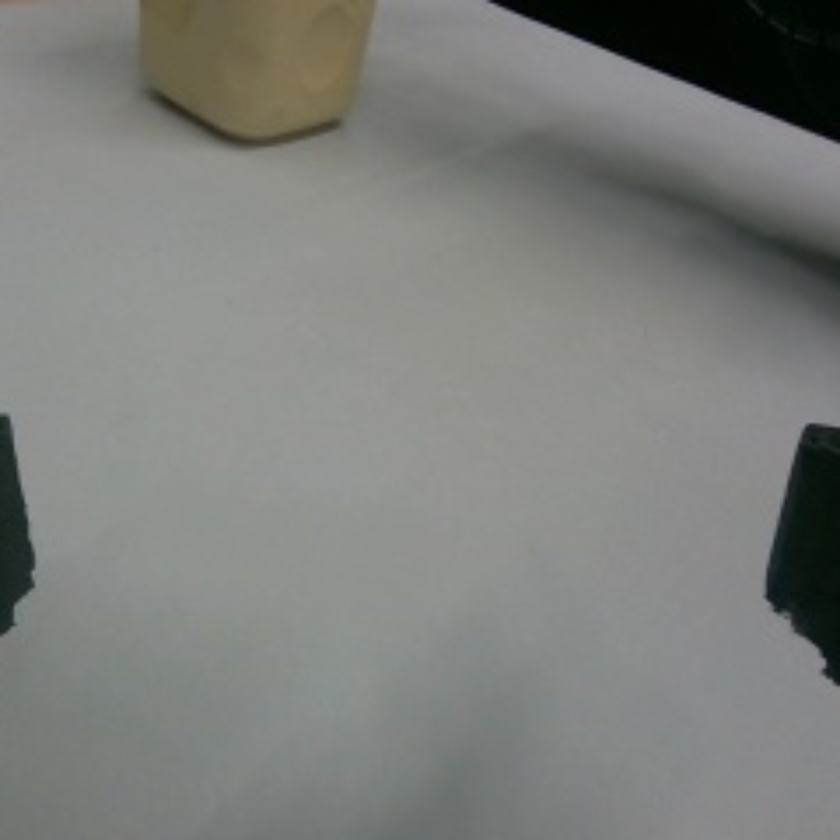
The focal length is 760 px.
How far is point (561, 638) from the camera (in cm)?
17.8
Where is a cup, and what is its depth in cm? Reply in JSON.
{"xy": [257, 61], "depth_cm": 30.4}
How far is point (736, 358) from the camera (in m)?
0.285
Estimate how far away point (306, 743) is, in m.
0.148
